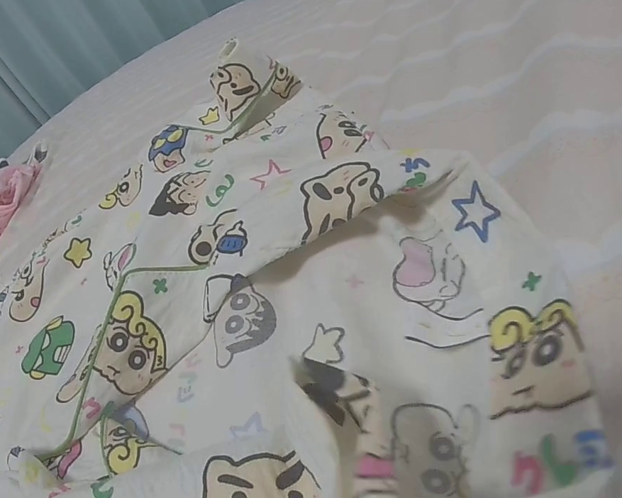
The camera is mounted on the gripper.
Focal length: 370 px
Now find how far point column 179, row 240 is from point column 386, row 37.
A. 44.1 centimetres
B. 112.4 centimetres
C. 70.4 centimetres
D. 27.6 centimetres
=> D
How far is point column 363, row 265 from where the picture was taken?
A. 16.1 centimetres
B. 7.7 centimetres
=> A
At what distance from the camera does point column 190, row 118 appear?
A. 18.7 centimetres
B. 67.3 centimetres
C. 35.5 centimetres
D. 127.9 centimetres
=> C
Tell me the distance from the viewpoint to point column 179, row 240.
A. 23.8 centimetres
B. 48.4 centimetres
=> A
